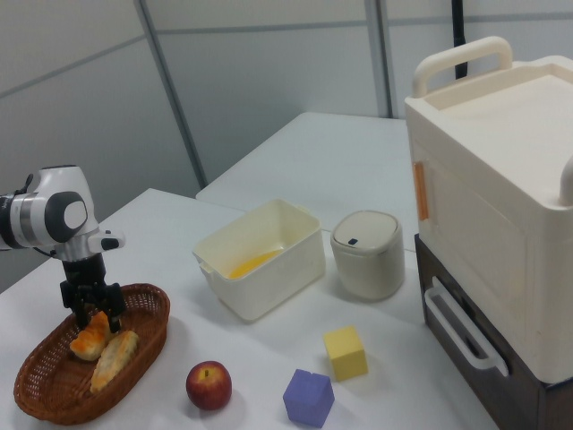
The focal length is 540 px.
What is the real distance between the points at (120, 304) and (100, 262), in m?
0.092
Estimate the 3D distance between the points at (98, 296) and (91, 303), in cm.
3.0
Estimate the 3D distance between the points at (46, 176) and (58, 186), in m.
0.039
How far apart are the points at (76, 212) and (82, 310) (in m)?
0.274
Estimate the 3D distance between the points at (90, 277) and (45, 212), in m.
0.193
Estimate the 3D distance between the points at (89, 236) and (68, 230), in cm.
9.6
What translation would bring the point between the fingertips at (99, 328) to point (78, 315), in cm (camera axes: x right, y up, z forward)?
-4.6, 2.6, 0.3
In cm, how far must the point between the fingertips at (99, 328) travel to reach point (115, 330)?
5.5
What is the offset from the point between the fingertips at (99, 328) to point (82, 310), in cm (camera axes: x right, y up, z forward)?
-4.1, 3.5, 1.3
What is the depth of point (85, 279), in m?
1.070
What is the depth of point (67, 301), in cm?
114.1
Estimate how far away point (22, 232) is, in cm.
93.7
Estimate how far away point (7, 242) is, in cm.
95.1
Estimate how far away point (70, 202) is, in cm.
97.0
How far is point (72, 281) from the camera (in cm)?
107.3
